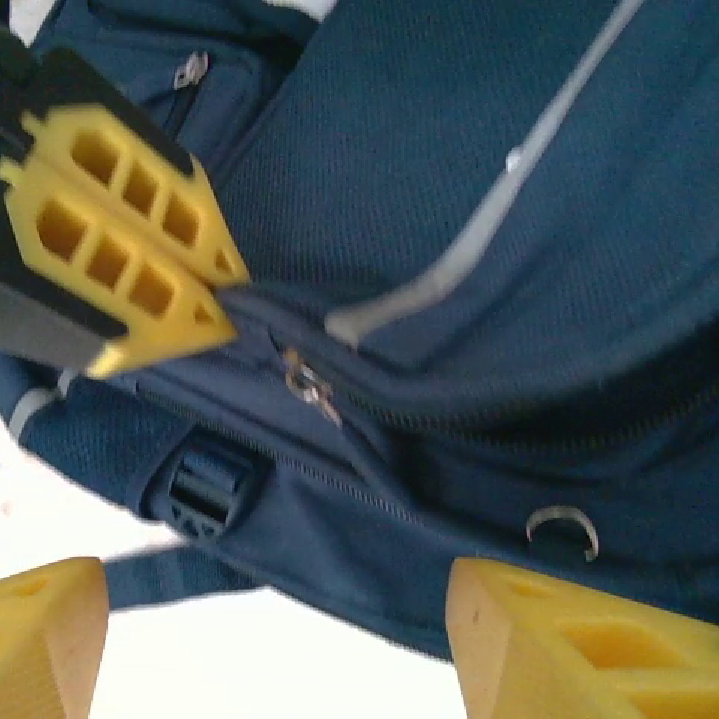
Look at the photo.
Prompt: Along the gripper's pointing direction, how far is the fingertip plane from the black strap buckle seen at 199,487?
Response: 109 mm

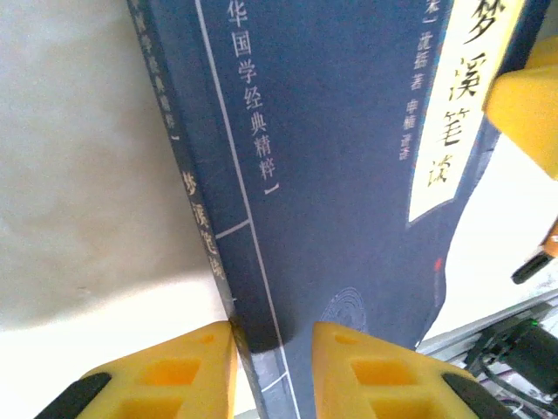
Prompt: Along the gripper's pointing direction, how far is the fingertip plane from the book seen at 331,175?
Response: 23 mm

